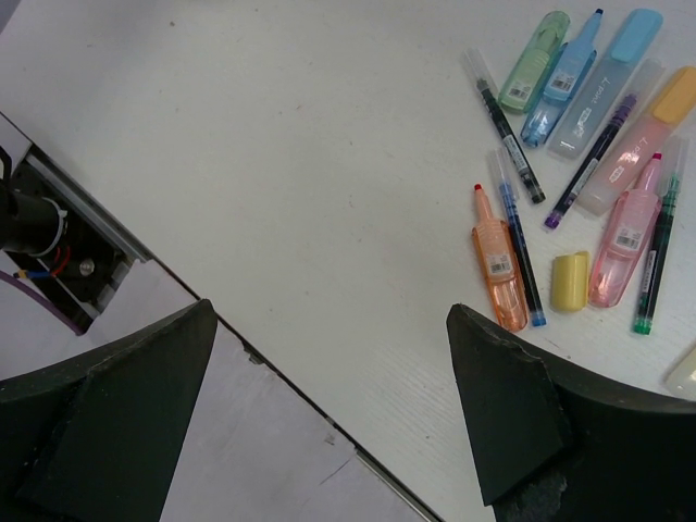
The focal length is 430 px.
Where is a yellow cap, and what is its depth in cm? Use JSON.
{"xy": [571, 269], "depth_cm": 29.7}
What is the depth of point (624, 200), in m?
0.301
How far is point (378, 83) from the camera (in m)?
0.382
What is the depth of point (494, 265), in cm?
31.8
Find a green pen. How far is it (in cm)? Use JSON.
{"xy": [518, 91], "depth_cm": 33.0}
